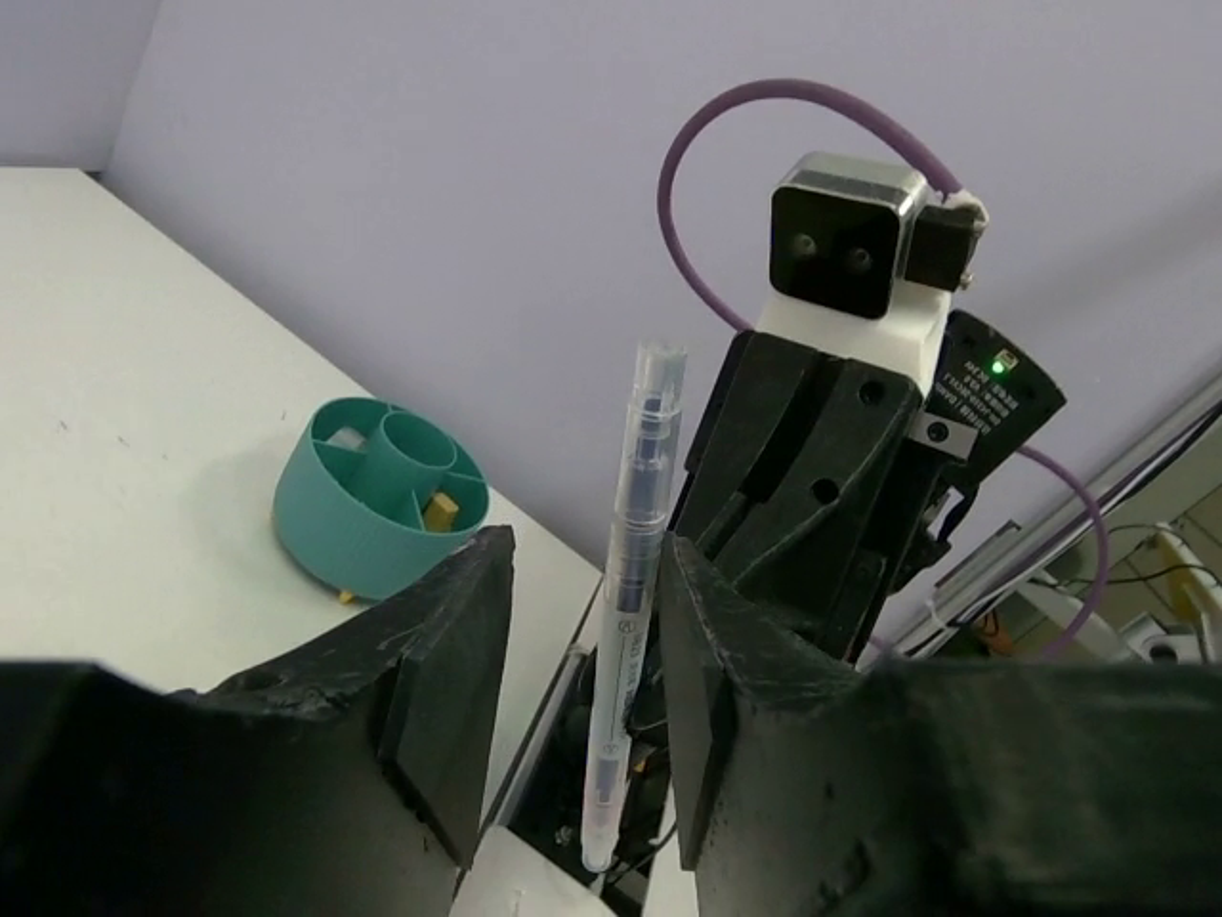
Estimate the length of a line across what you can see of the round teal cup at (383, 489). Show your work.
Actual size ≈ 14.2 cm
Endpoints: (323, 582), (428, 423)
Apparent size = √((428 - 323)² + (582 - 423)²) = 191 px
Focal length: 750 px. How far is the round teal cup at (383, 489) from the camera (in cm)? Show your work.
Distance = focal length × actual size / apparent size = 750 × 14.2 / 191 = 55.8 cm
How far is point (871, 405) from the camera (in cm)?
21.4
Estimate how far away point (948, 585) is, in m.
0.765
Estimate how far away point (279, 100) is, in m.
0.745
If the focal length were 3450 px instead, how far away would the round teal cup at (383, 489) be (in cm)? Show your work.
Distance = focal length × actual size / apparent size = 3450 × 14.2 / 191 = 256.5 cm
